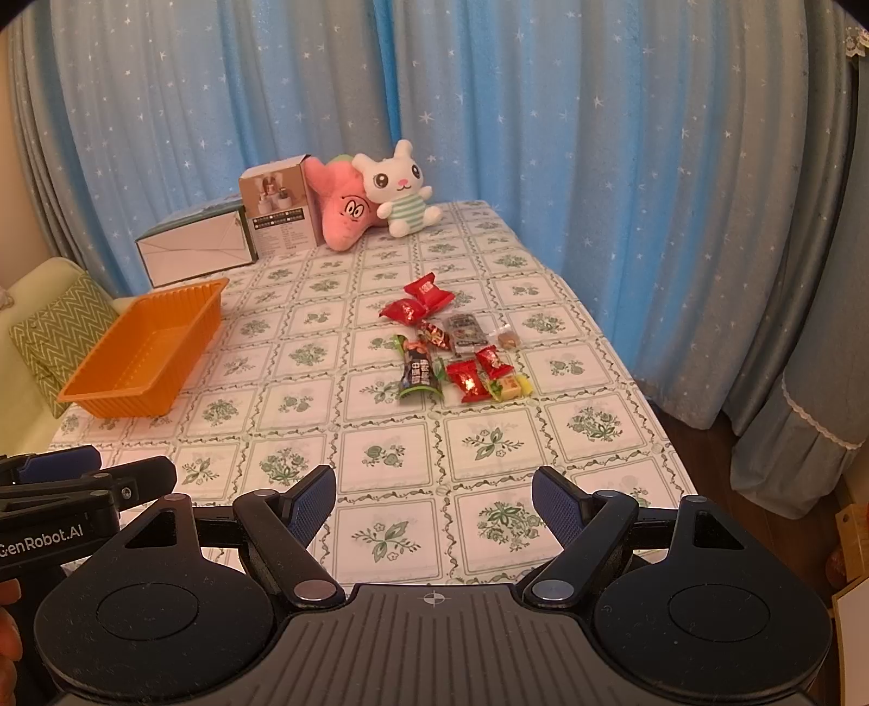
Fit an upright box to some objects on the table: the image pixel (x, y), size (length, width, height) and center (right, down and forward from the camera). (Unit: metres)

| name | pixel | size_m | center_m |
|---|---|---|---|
| red snack packet | [464, 373] | [0.043, 0.029, 0.020] | [0.035, 0.031, 0.418] |
| red snack packet | [488, 357] | [0.032, 0.025, 0.018] | [0.064, 0.012, 0.439] |

